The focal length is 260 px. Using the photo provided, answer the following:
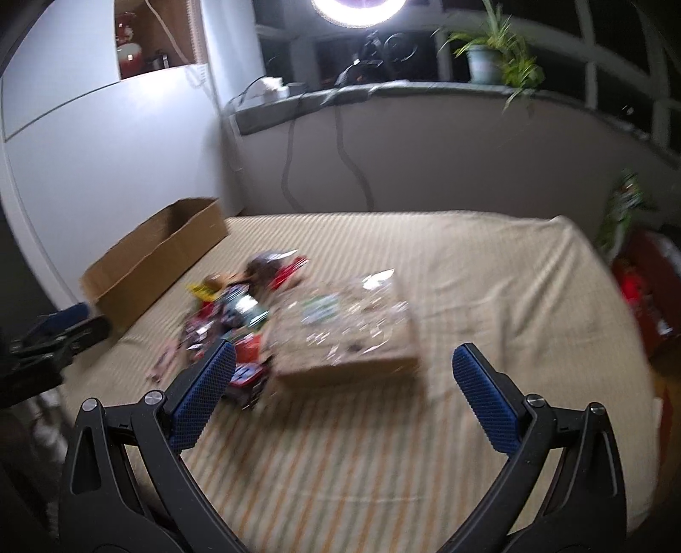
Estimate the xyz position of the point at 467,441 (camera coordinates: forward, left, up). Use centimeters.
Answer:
(12.6, -7.9, -11.0)

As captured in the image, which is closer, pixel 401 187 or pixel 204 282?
pixel 204 282

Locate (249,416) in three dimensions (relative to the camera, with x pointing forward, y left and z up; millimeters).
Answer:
(164, 70, -110)

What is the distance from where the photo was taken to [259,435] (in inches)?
5.97

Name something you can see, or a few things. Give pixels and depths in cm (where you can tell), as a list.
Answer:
- cracker pack [348,332]: 18.3 cm
- striped table [489,273]: 24.3 cm
- red crate [647,289]

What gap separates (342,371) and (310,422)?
0.04m

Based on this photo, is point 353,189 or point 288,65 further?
point 288,65

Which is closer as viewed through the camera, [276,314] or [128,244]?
[276,314]

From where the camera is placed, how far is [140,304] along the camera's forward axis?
26.6 centimetres

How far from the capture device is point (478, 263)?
257 millimetres

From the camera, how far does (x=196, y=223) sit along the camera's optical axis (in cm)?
33.3

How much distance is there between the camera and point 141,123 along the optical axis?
39.8cm

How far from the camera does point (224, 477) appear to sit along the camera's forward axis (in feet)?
0.41

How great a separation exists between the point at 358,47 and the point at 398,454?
1534mm

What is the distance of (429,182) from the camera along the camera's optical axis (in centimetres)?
60.8

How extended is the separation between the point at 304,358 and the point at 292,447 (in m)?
0.07

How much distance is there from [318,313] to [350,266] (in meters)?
0.10

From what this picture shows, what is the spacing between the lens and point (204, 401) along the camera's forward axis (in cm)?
7.3
